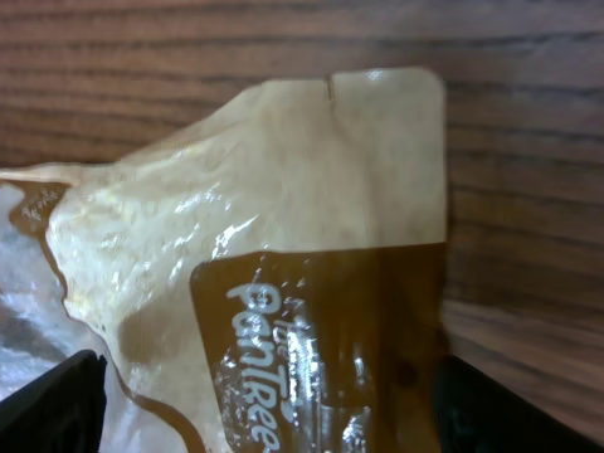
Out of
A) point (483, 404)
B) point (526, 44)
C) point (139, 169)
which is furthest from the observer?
point (139, 169)

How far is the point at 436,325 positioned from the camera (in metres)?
0.119

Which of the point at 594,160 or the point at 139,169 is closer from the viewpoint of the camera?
the point at 594,160

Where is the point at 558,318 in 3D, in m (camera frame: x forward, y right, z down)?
(0.109, 0.066, 0.024)

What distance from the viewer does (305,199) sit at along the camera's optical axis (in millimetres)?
112

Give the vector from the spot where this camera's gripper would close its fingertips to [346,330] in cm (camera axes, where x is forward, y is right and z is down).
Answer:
(2.0, 1.8, -0.6)

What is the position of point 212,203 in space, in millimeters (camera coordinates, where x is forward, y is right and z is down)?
(117, -26, -7)

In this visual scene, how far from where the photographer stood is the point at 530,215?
0.105 metres

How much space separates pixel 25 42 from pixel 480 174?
15.2cm

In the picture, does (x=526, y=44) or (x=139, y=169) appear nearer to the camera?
(x=526, y=44)

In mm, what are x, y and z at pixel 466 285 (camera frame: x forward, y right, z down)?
(114, 45, 16)

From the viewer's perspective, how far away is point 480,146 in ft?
0.341

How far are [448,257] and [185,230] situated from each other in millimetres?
75

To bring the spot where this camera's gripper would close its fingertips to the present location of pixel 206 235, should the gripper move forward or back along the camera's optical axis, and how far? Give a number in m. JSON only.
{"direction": "forward", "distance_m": 0.024}

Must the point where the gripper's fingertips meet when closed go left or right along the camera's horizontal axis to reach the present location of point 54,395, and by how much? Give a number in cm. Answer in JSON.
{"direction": "left", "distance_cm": 4.0}

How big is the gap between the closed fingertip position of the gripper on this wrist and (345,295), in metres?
0.030

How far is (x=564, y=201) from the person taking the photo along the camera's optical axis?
102 mm

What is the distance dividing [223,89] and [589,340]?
4.71 inches

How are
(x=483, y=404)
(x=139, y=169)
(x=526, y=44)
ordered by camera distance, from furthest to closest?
1. (x=139, y=169)
2. (x=526, y=44)
3. (x=483, y=404)

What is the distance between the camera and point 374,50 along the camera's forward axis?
0.344 ft

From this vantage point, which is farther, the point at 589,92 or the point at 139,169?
the point at 139,169

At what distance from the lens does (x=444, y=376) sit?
0.092 metres

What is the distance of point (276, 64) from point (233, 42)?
1.4 centimetres

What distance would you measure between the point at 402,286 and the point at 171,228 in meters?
0.070

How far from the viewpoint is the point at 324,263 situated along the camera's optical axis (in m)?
0.112

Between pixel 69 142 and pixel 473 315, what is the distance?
0.469ft

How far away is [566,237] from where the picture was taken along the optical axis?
104 millimetres
